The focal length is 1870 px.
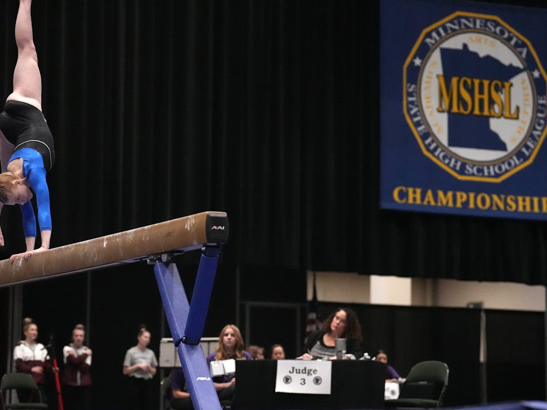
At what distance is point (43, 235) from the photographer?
10.4 metres

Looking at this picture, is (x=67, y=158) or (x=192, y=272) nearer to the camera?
(x=67, y=158)

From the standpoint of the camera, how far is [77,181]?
20873mm

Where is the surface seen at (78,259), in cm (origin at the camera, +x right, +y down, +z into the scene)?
(-100, 28, 951)

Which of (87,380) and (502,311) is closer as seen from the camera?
(87,380)

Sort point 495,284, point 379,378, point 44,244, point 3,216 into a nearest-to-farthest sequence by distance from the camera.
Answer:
1. point 44,244
2. point 379,378
3. point 3,216
4. point 495,284

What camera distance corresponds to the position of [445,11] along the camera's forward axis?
2463 centimetres

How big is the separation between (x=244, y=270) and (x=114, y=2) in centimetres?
697

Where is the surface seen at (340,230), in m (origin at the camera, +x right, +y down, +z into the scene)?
(0.85, 0.32, 23.43)

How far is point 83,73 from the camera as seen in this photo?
21.1 m

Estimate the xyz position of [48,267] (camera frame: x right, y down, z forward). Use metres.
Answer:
(-1.17, 0.33, 9.71)

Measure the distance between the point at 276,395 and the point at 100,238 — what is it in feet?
13.3

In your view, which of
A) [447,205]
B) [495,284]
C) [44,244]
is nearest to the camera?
[44,244]

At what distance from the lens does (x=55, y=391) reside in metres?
23.0

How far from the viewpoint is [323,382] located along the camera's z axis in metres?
12.8

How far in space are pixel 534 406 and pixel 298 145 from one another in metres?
18.2

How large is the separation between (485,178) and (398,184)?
1374 mm

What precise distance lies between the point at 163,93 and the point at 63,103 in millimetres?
1492

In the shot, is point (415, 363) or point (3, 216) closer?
point (3, 216)

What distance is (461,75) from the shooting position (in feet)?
80.3

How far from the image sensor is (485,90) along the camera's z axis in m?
24.6

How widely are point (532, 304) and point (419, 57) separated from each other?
9333 millimetres

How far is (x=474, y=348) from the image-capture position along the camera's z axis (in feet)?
92.1
